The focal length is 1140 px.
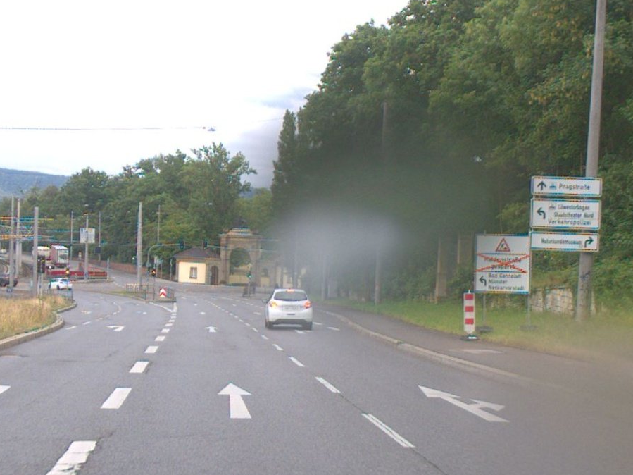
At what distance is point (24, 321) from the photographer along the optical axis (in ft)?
125

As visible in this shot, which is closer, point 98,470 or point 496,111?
point 98,470

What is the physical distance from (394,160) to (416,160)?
5.93ft

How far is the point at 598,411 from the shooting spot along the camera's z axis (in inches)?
600

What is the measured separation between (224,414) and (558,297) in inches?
1137

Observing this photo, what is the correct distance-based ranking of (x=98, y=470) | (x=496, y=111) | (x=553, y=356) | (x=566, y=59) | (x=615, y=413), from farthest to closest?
1. (x=496, y=111)
2. (x=566, y=59)
3. (x=553, y=356)
4. (x=615, y=413)
5. (x=98, y=470)

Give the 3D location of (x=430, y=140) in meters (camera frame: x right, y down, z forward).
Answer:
(6.82, -5.51, 68.93)

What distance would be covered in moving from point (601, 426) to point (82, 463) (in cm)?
635

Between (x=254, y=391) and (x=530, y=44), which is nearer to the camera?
(x=254, y=391)

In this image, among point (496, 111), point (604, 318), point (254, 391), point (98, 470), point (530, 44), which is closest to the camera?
point (98, 470)

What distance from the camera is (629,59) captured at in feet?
129

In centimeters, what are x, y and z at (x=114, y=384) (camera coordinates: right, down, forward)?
(-321, 223, 1786)

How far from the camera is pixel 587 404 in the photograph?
1560cm

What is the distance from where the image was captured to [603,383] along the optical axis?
58.6 ft

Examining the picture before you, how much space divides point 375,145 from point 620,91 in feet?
120

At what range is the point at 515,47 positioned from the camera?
49000 millimetres

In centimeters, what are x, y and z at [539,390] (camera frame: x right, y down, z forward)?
(347, 226, 1780)

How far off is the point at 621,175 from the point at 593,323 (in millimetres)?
11010

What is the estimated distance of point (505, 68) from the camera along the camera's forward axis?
5535 centimetres

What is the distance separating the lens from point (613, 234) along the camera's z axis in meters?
39.3

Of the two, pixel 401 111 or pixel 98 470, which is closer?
pixel 98 470

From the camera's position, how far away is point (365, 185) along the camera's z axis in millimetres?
71940

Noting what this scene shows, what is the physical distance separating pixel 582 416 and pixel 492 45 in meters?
38.7
